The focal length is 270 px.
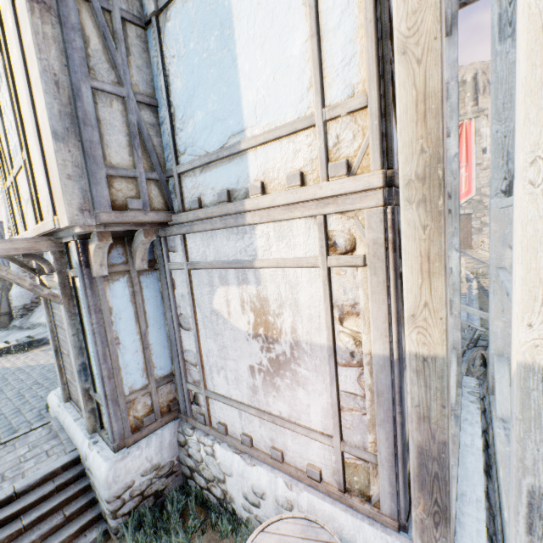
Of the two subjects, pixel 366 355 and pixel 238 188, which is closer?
pixel 366 355

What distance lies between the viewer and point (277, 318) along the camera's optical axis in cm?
287

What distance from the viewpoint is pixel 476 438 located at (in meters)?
3.34

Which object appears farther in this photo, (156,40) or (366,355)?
(156,40)

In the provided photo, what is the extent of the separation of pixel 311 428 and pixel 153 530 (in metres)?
2.72

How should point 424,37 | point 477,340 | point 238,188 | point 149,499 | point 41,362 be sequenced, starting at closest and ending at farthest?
point 424,37, point 238,188, point 149,499, point 477,340, point 41,362

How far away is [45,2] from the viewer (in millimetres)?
2646

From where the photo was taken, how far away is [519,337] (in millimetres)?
1590

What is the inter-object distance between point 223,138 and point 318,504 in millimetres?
3923

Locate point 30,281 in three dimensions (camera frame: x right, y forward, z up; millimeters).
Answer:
(-3183, 3580, -129)

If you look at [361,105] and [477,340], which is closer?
[361,105]

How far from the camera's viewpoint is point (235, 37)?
8.59ft

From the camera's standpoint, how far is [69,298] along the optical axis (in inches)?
152

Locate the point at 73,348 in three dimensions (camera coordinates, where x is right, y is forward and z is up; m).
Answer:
(-2.85, 3.91, -1.11)

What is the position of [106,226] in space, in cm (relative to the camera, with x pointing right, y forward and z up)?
(-187, 308, 51)

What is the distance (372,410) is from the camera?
2385 mm

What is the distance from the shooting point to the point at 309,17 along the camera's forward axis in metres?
2.15

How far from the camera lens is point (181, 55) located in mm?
3068

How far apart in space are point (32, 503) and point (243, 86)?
5.67m

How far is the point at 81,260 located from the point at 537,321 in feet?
14.0

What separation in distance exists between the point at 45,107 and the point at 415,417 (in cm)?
431

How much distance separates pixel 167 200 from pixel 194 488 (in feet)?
13.3

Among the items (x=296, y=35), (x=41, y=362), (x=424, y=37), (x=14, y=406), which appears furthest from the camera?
(x=41, y=362)
